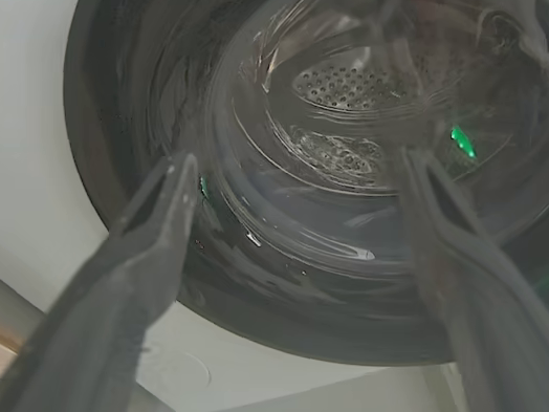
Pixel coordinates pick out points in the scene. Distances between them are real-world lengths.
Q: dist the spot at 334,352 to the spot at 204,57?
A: approximately 0.331 m
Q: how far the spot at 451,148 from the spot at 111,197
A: approximately 0.311 m
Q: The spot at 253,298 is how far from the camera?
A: approximately 0.524 m
